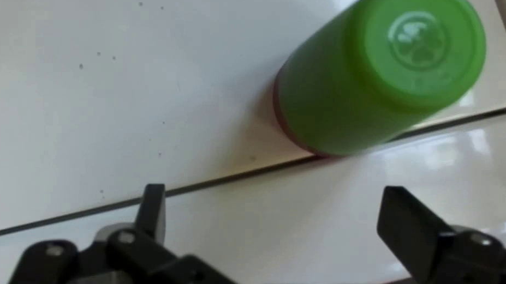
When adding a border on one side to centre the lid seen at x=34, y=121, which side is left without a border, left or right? right
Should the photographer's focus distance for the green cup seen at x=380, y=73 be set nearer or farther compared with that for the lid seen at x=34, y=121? nearer
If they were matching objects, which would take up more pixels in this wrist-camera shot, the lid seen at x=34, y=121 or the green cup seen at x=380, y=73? the green cup
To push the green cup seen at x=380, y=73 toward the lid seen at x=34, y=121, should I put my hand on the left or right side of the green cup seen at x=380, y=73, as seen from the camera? right
